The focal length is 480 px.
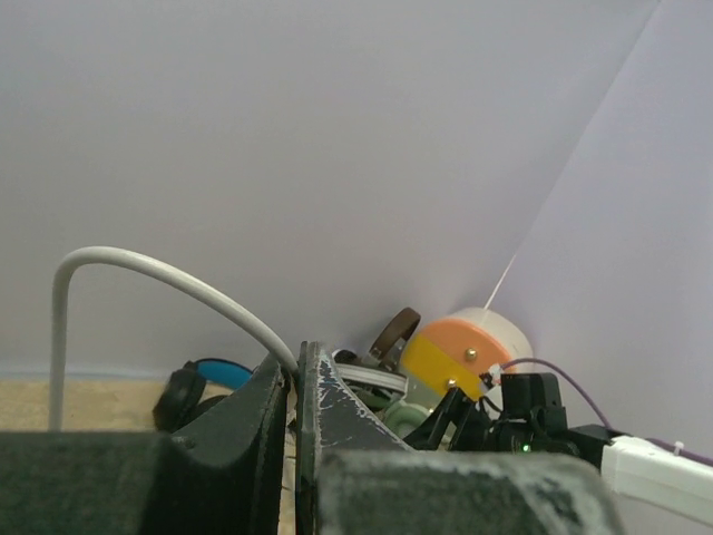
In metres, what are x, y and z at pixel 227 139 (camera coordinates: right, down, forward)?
(-0.191, -0.188, 0.698)

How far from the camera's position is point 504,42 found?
81.6cm

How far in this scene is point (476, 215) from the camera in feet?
3.25

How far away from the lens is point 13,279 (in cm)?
66.3

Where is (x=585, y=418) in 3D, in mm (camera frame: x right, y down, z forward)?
(431, 286, 921)

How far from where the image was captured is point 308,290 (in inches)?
35.49

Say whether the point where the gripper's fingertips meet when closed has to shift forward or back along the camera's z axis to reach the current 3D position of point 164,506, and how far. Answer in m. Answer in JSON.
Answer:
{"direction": "back", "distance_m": 0.111}

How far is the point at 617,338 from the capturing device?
0.89 metres

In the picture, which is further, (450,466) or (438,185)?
(438,185)

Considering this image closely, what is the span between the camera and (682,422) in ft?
2.57

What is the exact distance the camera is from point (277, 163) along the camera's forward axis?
75.0 cm

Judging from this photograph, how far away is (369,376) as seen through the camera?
82.9 centimetres

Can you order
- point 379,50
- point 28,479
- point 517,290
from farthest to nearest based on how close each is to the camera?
point 517,290 → point 379,50 → point 28,479

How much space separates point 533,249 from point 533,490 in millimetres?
1103

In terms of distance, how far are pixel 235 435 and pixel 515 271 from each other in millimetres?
1091

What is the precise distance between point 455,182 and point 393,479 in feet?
3.03

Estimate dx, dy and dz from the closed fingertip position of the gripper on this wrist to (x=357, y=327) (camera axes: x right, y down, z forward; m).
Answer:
(0.015, 0.098, 0.856)

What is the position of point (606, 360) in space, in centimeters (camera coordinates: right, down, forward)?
(45.9, 17.1, 90.0)

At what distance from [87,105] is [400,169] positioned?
1.631ft

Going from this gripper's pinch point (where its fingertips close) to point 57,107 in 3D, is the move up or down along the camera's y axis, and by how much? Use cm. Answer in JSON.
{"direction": "up", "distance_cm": 22.9}

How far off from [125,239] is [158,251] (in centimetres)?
5.3

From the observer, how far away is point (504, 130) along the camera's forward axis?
91.0 cm

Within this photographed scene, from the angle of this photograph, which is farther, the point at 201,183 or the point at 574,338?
the point at 574,338

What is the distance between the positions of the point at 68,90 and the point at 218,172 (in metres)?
0.22

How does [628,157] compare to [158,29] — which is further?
[628,157]

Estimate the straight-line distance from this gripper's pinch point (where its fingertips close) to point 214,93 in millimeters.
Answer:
605

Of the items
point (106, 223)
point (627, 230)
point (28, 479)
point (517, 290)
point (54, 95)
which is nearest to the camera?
point (28, 479)
